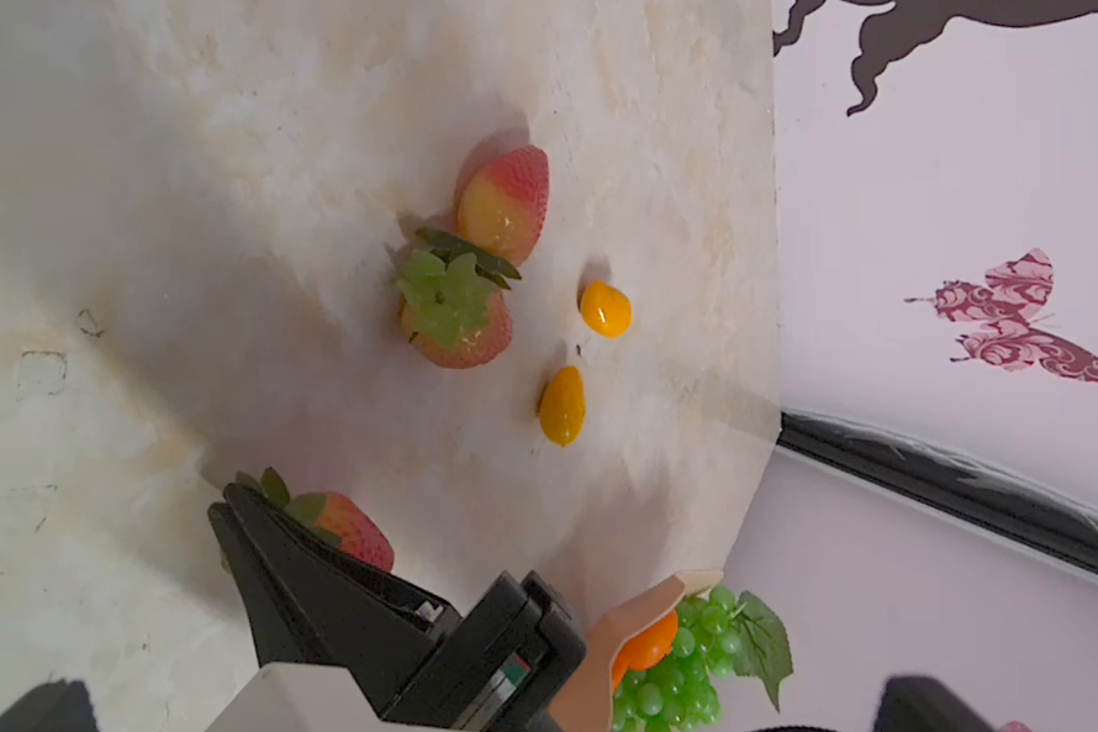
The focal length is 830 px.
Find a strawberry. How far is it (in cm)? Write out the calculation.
Pixel: (502, 200)
Opposite edges: (484, 247), (534, 145)
Size in pixels = √((534 − 484)² + (247 − 145)²) = 114 px
True size ≈ 4.6 cm
Depth = focal length × true size ÷ size in pixels = 830 × 4.6 ÷ 114 = 33.5 cm
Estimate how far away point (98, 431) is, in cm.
21.9
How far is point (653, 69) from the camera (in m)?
0.445
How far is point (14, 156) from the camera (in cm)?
18.4
